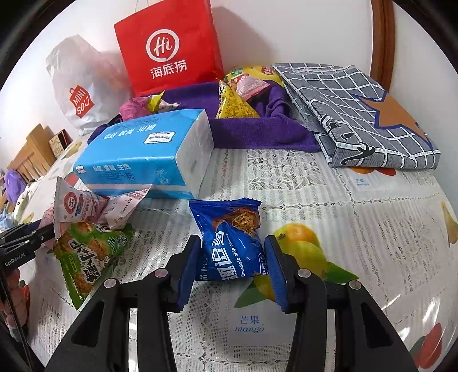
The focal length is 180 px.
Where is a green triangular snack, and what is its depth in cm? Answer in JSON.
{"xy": [89, 255], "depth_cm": 9.7}
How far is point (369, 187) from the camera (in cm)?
14.7
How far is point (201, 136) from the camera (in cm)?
16.3
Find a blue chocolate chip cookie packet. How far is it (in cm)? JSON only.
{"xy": [232, 240], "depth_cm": 10.9}
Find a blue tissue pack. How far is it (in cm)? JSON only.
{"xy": [149, 154], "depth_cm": 12.4}
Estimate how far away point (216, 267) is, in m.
0.104
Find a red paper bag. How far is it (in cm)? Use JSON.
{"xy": [169, 49], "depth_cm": 26.7}
